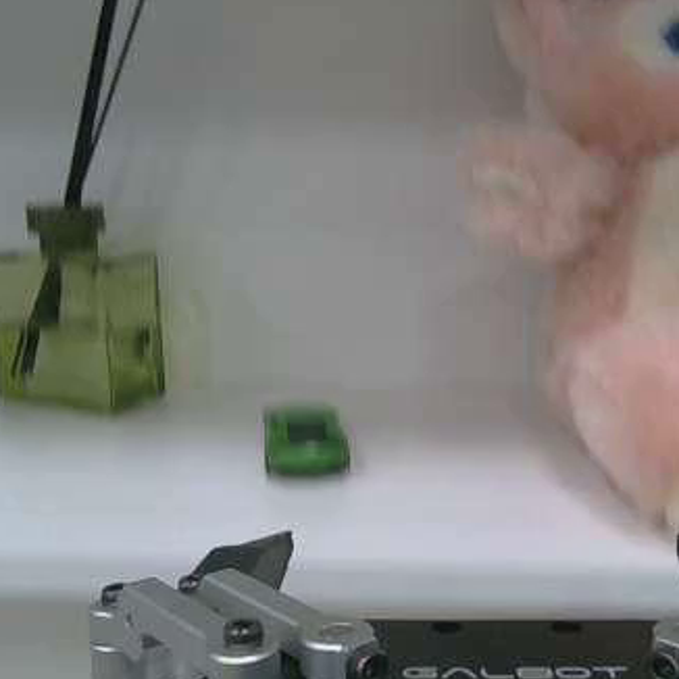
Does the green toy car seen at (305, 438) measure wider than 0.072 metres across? no
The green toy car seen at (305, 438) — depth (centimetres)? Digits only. 38.0
